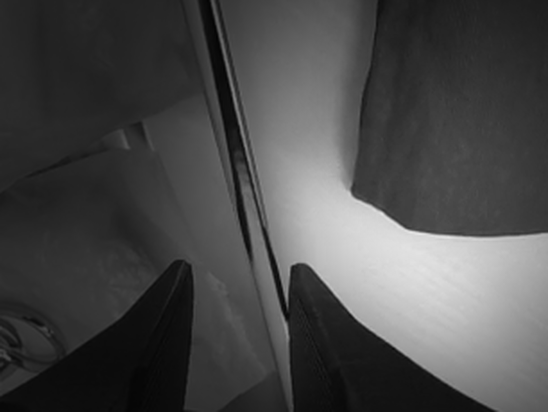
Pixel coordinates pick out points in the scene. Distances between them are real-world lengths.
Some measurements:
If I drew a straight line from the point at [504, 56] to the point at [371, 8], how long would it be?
3.1 centimeters
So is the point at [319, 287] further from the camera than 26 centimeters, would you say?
No
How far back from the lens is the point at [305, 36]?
15.6 centimeters
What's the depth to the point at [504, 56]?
15.5 centimeters
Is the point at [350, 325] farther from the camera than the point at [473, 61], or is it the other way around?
The point at [473, 61]
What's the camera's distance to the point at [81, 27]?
13.3 centimeters
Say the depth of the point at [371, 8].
15.1 centimeters
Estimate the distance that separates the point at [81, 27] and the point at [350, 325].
7.6 centimeters
